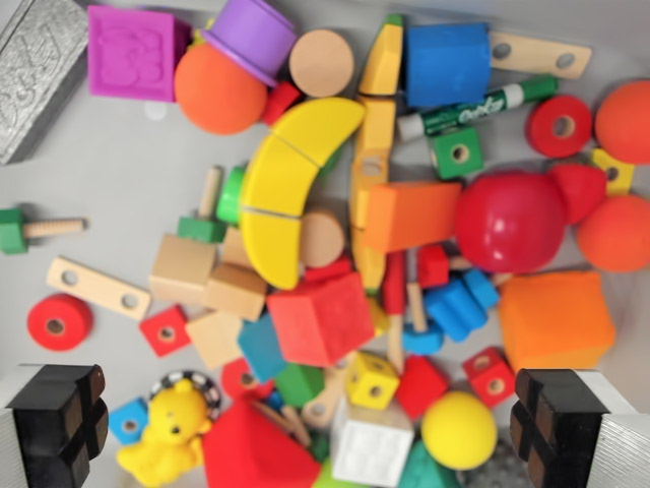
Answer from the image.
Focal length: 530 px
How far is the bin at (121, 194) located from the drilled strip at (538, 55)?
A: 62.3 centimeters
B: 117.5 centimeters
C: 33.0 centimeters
C: 33.0 centimeters
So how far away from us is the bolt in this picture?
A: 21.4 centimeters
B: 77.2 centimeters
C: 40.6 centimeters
C: 40.6 centimeters
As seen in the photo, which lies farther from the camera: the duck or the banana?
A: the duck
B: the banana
A: the duck
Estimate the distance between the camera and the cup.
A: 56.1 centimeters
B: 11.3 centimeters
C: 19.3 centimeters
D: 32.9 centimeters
D: 32.9 centimeters
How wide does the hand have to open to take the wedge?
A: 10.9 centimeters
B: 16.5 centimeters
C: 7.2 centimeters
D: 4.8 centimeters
D: 4.8 centimeters
